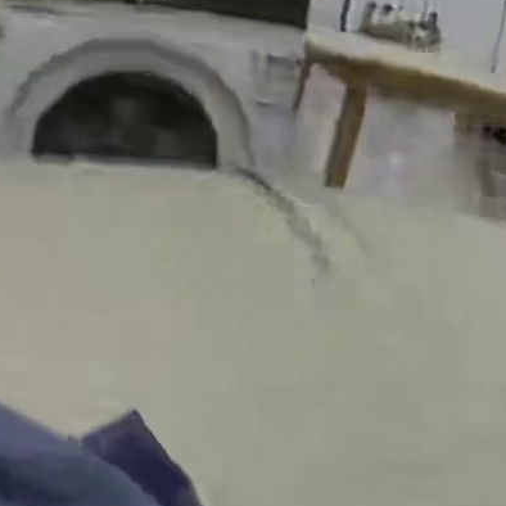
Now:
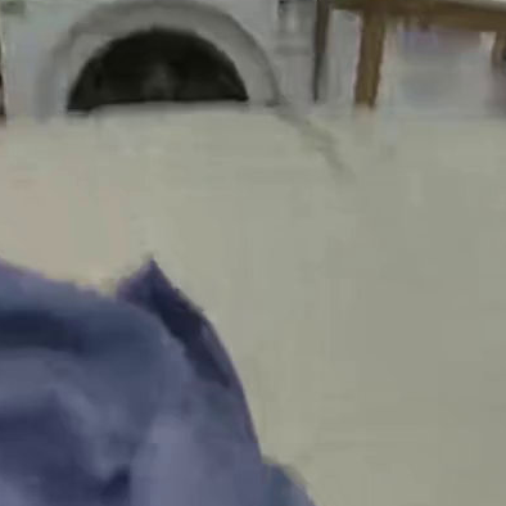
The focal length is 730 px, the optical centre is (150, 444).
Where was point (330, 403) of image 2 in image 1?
out of view
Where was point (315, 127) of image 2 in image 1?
[297, 212]
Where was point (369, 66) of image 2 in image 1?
[345, 134]
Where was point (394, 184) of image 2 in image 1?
[377, 288]
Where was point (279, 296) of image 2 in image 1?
[259, 428]
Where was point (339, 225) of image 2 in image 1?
[322, 338]
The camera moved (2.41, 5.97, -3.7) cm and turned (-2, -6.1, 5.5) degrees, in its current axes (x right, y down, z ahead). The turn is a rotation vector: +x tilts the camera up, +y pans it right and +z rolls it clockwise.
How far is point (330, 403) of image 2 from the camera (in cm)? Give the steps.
Same point in image 1: out of view, so can't triangulate
Depth ≈ 34.7 cm
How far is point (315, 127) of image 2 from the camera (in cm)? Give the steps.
Same point in image 1: (297, 212)
Lens distortion: too large to triangulate
Depth ≈ 78.6 cm
